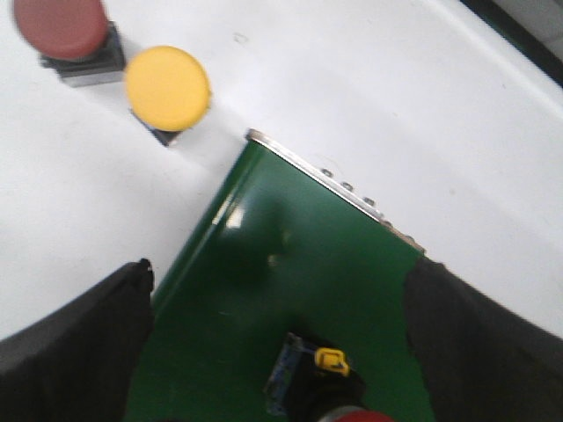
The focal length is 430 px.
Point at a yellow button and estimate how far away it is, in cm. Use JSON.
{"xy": [167, 83], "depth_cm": 20.0}
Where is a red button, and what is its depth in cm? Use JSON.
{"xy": [67, 30], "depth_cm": 18.8}
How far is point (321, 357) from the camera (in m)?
0.216
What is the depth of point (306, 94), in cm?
29.1
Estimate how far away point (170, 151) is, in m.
0.272
